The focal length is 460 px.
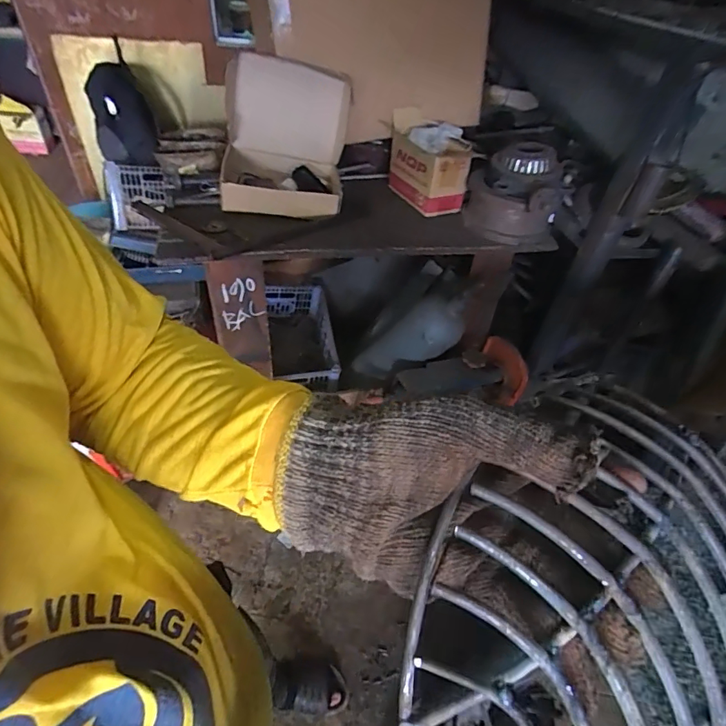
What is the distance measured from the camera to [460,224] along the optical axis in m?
1.127

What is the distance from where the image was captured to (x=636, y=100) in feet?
3.872

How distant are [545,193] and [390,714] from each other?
3.908ft

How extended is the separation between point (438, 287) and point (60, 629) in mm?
1266

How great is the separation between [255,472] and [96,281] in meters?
0.135

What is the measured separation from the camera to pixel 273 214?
1.059 m

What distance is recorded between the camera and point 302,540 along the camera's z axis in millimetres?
228

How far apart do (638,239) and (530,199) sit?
0.330m

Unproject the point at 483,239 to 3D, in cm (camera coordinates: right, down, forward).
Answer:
(28.1, -28.8, 107.6)

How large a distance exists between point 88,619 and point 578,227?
3.996 ft

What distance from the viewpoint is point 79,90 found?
1.503 metres

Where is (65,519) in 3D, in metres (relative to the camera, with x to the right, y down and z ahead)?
(-0.127, 0.067, 0.197)

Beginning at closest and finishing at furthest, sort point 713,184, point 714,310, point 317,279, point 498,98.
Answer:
point 714,310, point 713,184, point 498,98, point 317,279

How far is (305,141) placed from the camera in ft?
3.755

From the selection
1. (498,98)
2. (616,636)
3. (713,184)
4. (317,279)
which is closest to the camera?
(616,636)

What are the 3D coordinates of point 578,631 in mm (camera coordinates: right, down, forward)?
(80, 100, 171)

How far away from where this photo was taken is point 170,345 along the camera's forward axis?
0.297 metres

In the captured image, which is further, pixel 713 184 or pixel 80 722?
pixel 713 184

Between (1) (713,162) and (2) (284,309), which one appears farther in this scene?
(2) (284,309)

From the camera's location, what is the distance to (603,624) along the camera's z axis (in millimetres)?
177

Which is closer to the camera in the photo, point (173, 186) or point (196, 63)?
point (173, 186)

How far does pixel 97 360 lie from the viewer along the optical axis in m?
0.258

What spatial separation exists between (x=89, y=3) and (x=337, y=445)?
183.1 cm
